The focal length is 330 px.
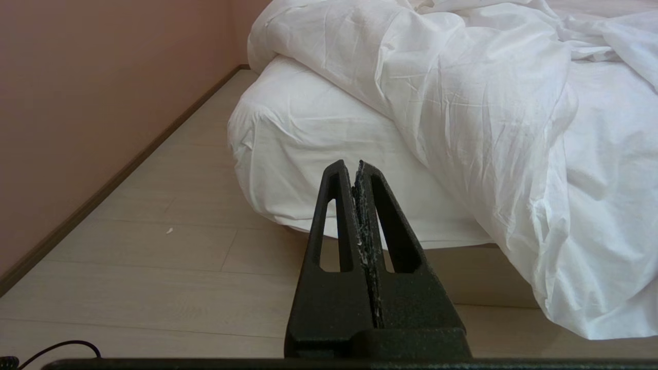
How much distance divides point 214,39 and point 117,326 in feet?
6.565

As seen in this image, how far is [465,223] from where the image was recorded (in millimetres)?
683

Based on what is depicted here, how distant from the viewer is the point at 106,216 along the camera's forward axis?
1200mm

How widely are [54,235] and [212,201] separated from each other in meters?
0.496

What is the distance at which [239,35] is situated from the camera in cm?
271.9

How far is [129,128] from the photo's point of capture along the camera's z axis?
4.703ft

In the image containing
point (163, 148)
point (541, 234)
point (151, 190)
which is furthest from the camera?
point (163, 148)

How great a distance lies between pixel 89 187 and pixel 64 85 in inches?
14.13

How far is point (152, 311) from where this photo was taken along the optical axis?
883 millimetres

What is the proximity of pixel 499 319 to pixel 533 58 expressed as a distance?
67.1cm

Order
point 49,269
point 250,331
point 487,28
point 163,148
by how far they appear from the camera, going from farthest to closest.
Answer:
point 163,148, point 49,269, point 250,331, point 487,28

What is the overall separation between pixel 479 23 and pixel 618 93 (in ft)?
0.868

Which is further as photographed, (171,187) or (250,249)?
(171,187)

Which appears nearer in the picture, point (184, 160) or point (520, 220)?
point (520, 220)

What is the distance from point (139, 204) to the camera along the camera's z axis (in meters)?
1.261

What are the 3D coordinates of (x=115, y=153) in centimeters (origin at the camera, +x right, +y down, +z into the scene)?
(-87.7, -13.4, 135.0)

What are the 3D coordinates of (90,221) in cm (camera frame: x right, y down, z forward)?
(-85.1, 12.3, 117.2)

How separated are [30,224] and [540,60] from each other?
4.429ft

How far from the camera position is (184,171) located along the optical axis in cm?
146.2

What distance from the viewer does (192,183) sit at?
139.3cm

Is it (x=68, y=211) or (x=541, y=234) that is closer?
(x=541, y=234)

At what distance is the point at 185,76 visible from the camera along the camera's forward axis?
6.255ft

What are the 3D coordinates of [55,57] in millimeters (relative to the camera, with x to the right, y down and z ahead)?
(-879, -411, 1054)
